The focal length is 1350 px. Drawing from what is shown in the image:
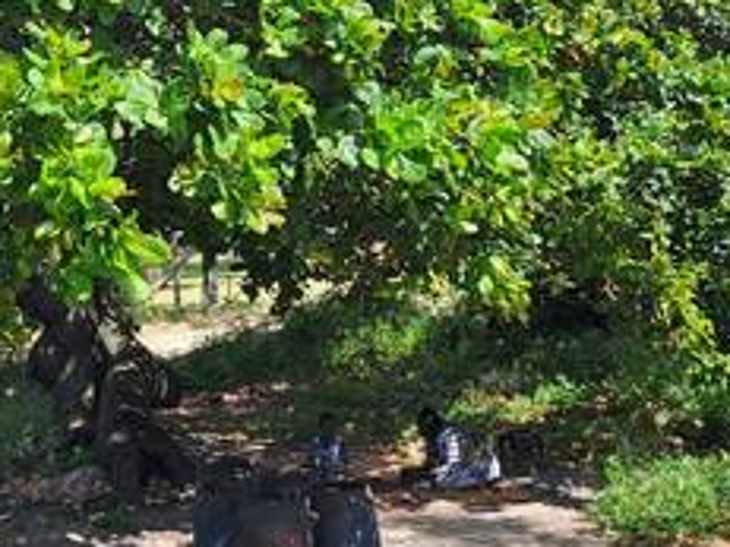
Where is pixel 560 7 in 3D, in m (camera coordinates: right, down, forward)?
(1.13, -1.55, 8.02)

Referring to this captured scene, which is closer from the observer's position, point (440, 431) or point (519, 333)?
point (440, 431)

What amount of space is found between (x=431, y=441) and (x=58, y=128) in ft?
22.8

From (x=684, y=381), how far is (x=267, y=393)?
5618mm

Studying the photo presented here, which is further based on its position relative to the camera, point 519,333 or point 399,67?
point 519,333

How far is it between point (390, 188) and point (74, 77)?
148cm

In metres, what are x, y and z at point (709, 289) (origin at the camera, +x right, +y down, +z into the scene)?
(2.21, 0.09, 9.23)

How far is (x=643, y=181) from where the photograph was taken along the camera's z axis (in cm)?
863

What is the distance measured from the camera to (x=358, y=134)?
4.87 metres

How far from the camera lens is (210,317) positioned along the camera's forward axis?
22219 mm

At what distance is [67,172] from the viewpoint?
12.9ft

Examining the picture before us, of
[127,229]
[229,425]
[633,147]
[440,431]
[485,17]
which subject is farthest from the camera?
[229,425]

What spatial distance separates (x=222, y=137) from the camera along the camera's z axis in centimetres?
436

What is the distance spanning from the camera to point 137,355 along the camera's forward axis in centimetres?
1324

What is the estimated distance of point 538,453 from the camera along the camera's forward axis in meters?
11.0

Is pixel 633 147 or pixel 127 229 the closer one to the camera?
pixel 127 229

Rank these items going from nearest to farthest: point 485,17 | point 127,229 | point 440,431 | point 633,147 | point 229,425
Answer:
point 127,229 < point 485,17 < point 633,147 < point 440,431 < point 229,425

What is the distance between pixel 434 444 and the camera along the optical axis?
34.7ft

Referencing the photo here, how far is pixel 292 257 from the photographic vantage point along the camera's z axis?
7597 millimetres

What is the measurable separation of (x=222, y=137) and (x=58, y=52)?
23.8 inches

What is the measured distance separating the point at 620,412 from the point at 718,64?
3361 mm

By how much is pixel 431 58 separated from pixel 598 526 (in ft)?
15.9

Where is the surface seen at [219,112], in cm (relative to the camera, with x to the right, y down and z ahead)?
(-48, -53, 439)
